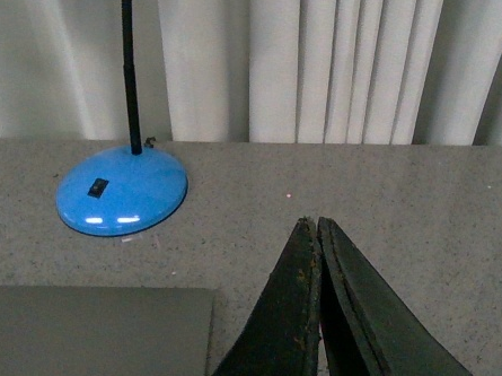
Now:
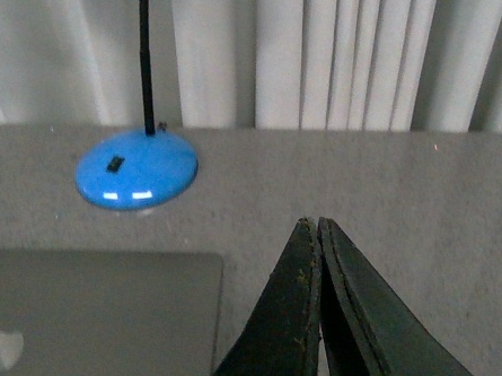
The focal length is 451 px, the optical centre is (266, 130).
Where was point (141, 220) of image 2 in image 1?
[126, 249]
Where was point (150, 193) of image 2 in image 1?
[137, 217]
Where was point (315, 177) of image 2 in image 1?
[312, 198]
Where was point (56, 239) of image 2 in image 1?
[34, 272]
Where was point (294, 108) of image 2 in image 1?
[290, 121]
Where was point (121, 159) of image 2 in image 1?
[104, 180]
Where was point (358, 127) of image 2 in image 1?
[357, 140]
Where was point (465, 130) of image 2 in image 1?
[470, 143]
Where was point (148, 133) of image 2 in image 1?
[134, 151]
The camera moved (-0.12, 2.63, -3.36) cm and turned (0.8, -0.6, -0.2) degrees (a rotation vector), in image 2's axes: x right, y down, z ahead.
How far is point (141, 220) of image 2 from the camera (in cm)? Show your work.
Same point in image 1: (126, 249)
Lens distortion: small
Corrected for the turn = (126, 249) rotated by (-0.8, 0.6, 0.2) degrees = (130, 255)
Disparity in y = 255 - 220 = 35 px
Pixels from centre = 255 - 130 = 125 px
Depth = (focal length * move down - pixels from centre * move ahead) / disparity = (451 * 2.63 - 125 * (-3.36)) / 35 = (1186.13 - (-420)) / 35 = 1606.13 / 35 = 45.9 cm
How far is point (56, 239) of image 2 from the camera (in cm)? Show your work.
Same point in image 1: (34, 272)
Lens distortion: small
Corrected for the turn = (34, 272) rotated by (-0.8, 0.6, 0.2) degrees = (38, 277)
Disparity in y = 277 - 239 = 38 px
Pixels from centre = 277 - 130 = 147 px
Depth = (focal length * move down - pixels from centre * move ahead) / disparity = (451 * 2.63 - 147 * (-3.36)) / 38 = (1186.13 - (-493.92)) / 38 = 1680.05 / 38 = 44.2 cm
